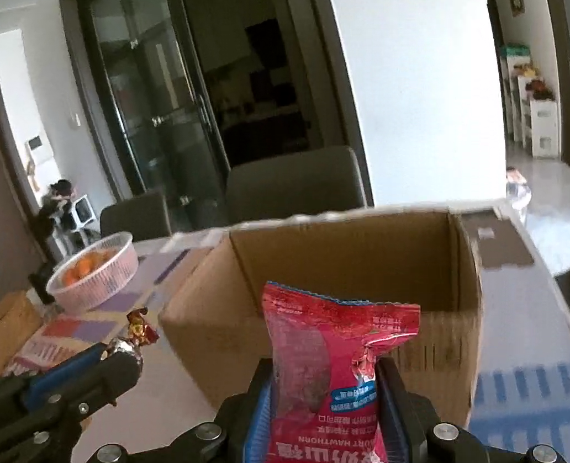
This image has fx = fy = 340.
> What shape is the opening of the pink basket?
Round
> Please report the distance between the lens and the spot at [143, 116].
182 centimetres.
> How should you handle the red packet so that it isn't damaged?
Hold it gently but securely, without squeezing hard enough to crush what's inside or burst the wrapper.
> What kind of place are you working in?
I'm indoors at a table with dark chairs behind it, in what looks like a home.
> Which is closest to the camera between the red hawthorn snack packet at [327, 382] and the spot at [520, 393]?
The red hawthorn snack packet at [327, 382].
